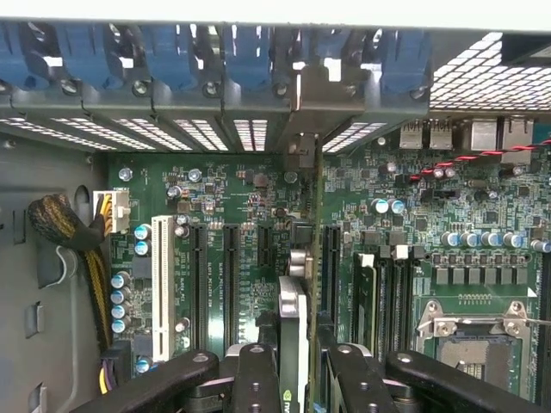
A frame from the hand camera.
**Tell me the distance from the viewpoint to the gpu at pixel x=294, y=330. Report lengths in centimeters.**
13.4

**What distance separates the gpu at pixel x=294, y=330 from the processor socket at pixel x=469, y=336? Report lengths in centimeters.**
14.8

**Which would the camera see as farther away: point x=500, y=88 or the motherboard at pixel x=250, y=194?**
motherboard at pixel x=250, y=194

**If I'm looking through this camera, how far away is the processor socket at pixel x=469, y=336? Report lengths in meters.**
0.217

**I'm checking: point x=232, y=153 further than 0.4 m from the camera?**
No

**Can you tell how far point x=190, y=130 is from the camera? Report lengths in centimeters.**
13.4

